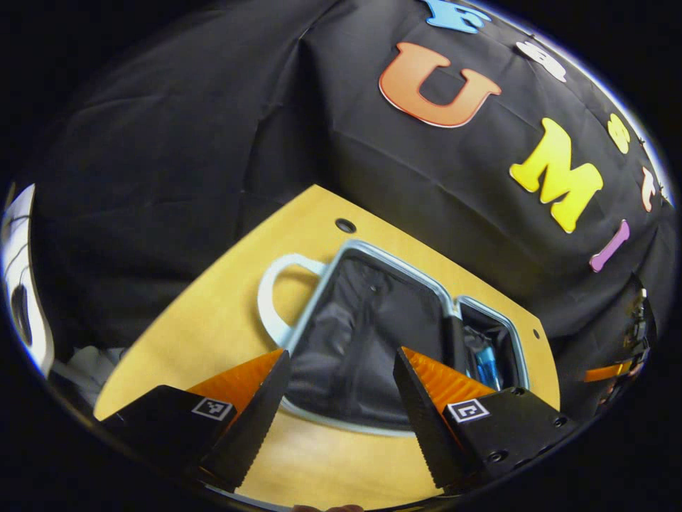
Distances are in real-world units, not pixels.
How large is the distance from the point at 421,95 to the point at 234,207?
650 millimetres

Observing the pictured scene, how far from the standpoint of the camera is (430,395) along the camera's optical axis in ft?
0.268

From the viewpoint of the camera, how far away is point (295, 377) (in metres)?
0.175

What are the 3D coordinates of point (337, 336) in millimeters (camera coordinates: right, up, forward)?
(-4, -99, 231)

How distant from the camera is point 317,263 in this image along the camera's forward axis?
0.301 m

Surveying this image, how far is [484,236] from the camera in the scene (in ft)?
1.952

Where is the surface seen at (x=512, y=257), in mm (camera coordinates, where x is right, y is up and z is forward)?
(575, -2, 605)

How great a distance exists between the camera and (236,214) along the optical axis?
663mm

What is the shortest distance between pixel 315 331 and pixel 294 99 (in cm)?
63.4

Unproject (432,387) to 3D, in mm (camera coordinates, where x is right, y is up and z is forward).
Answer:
(45, -74, 88)

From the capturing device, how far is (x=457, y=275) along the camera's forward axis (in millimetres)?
598

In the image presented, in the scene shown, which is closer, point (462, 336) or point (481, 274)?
point (462, 336)

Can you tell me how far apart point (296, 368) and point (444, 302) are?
277 millimetres

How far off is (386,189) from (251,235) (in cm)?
40.2

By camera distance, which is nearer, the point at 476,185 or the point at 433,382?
the point at 433,382

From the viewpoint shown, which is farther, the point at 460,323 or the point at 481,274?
the point at 481,274

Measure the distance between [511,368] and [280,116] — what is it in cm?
89.8

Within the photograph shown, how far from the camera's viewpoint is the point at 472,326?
1.360ft

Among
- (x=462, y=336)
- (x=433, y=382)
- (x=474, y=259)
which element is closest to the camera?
(x=433, y=382)

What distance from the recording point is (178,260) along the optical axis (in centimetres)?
61.8

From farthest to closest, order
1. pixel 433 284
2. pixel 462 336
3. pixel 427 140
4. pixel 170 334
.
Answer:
pixel 427 140, pixel 433 284, pixel 462 336, pixel 170 334

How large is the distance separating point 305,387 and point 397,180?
0.572 m

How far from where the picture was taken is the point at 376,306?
296 millimetres
